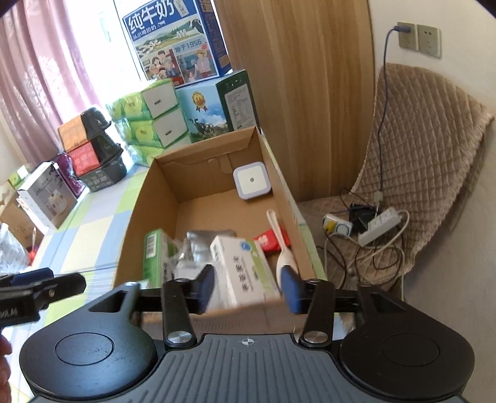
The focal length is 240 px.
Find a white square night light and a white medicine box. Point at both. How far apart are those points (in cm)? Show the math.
White square night light: at (252, 181), depth ≈ 46.3 cm
White medicine box: at (242, 273), depth ≈ 30.2 cm
Offset across the image ≈ 14.6 cm
Depth offset = 46.3 - 30.2 = 16.1 cm
Total distance = sqrt(offset across the image^2 + depth offset^2) = sqrt(14.6^2 + 16.1^2) = 21.7 cm
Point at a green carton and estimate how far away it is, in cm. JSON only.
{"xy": [157, 251], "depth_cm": 31.8}
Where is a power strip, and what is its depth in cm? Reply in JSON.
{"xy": [378, 229], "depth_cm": 65.2}
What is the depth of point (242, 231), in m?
0.431
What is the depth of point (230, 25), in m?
0.477
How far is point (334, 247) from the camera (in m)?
0.727
